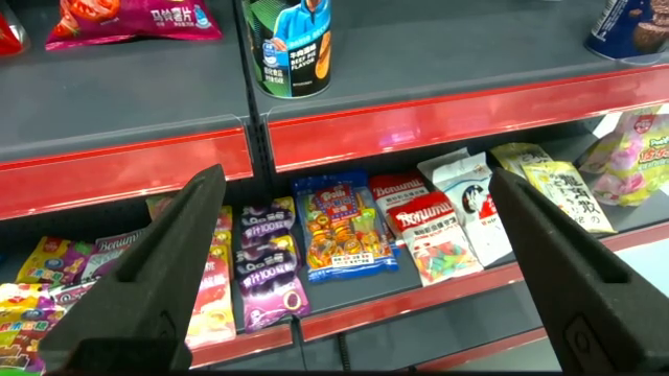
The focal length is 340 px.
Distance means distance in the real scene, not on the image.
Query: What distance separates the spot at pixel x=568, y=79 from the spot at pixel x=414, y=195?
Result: 42.2 centimeters
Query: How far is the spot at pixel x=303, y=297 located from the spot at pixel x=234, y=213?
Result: 23.6 centimeters
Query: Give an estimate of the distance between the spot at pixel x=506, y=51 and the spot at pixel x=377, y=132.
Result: 17.4 centimeters
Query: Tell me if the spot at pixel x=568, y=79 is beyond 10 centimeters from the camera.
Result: Yep
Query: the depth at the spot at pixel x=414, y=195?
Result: 70.9 centimeters
